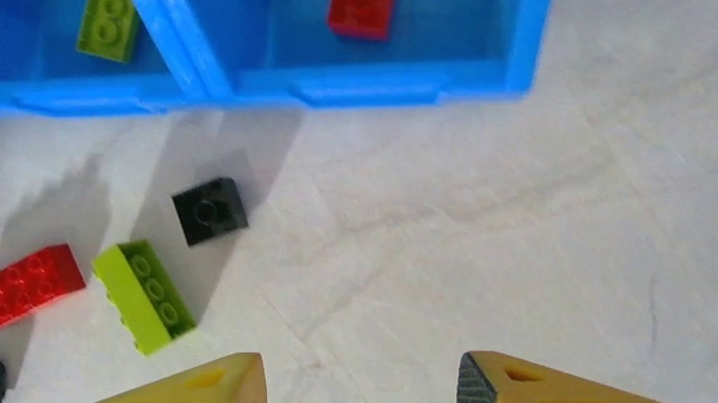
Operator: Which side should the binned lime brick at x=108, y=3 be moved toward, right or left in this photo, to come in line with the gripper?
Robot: Right.
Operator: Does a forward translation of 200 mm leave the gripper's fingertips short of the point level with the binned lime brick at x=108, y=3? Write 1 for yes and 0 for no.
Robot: 1
